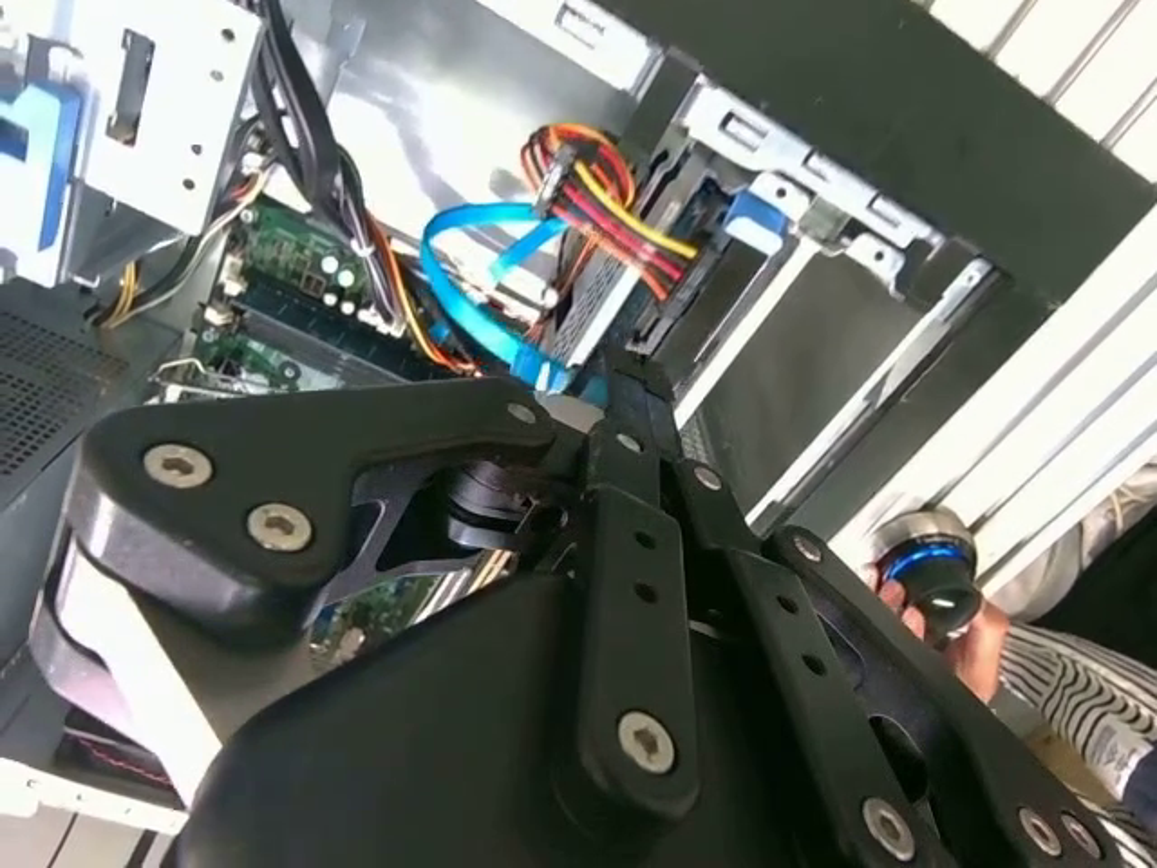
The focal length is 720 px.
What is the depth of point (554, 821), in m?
0.060
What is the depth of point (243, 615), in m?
0.066
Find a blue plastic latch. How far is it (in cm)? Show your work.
Position in the image: (756, 225)
Endpoints: (730, 209), (783, 237)
Size in pixels = sqrt((783 - 730)**2 + (237 - 209)**2) = 60 px
Real size ~ 1.7 cm
Distance from the camera = focal length * real size / size in pixels = 720 * 1.7 / 60 = 20.4 cm
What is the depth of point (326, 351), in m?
0.355
